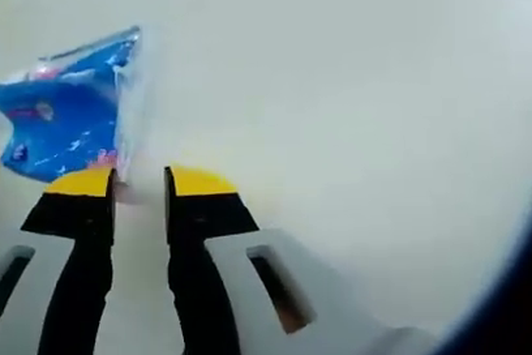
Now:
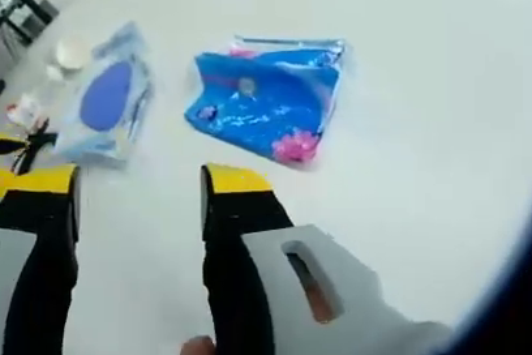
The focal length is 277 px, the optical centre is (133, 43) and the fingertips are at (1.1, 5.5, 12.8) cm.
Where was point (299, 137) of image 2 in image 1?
[105, 158]
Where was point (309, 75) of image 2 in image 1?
[91, 79]
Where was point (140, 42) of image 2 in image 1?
out of view
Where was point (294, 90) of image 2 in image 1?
[90, 103]
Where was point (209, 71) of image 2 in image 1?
[8, 105]
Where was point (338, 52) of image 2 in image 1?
[133, 40]
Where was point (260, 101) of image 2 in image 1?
[62, 125]
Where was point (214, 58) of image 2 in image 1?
[3, 89]
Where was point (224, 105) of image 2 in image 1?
[32, 139]
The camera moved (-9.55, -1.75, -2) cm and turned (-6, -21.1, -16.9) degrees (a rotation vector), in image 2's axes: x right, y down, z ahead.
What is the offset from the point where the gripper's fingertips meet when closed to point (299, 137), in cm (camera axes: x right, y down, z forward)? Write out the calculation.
Match in image 1: (105, 158)
Lens distortion: too large to triangulate
Estimated depth ≈ 16.1 cm
Right of the camera ≈ 11.7 cm
Down from the camera ≈ 6.6 cm
From the fingertips = (right, down, depth) − fingertips = (11.7, 6.6, 16.1) − (1.1, 5.5, 12.8) = (10.6, 1.1, 3.3) cm
Would closing now pinch that exact spot? no
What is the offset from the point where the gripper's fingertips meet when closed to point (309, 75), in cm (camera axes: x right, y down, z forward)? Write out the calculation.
Match in image 1: (91, 79)
Lens distortion: too large to triangulate
Estimated depth ≈ 17.0 cm
Right of the camera ≈ 12.8 cm
Down from the camera ≈ 2.3 cm
From the fingertips = (right, down, depth) − fingertips = (12.8, 2.3, 17.0) − (1.1, 5.5, 12.8) = (11.7, -3.2, 4.2) cm
Would closing now pinch that exact spot? no
